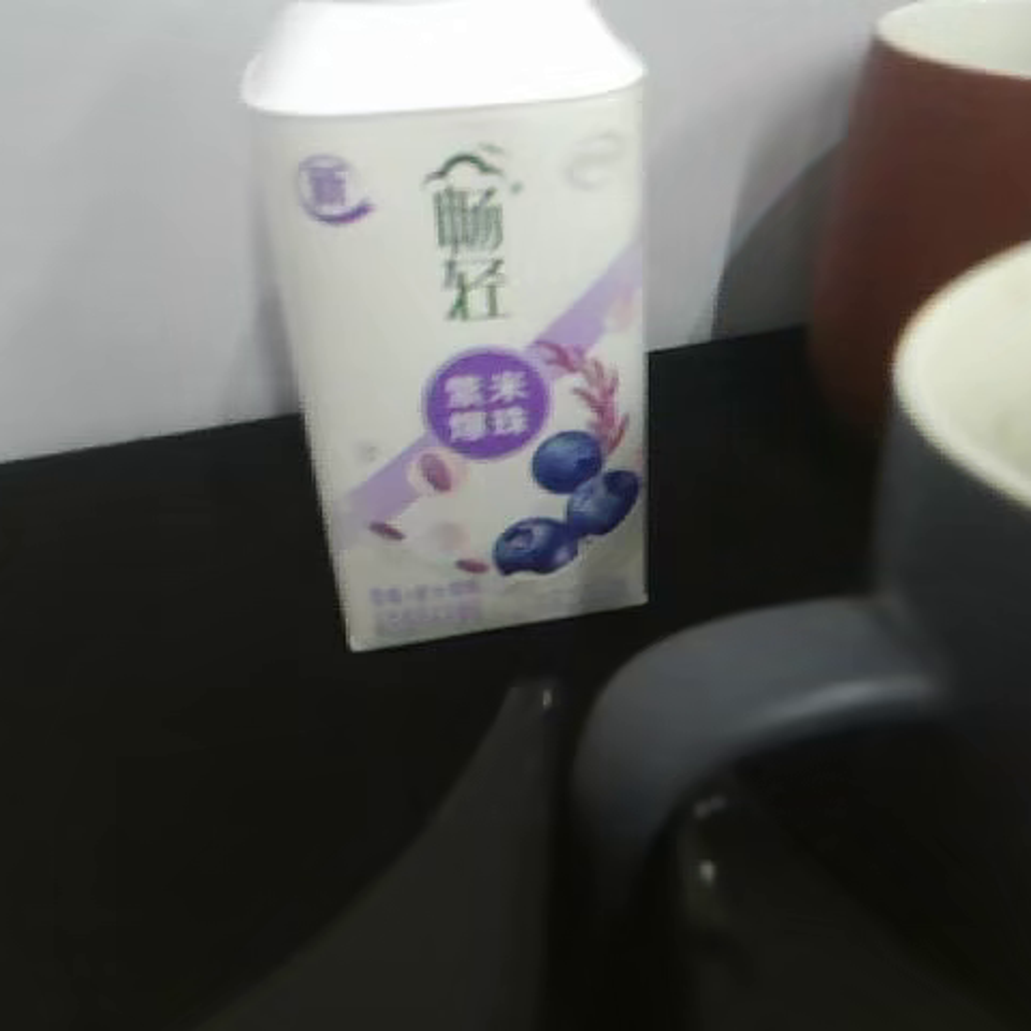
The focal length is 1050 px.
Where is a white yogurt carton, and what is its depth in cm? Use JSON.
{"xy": [456, 325], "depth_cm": 15.3}
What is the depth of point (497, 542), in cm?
17.3
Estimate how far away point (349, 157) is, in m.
0.139
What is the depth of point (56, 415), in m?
0.235
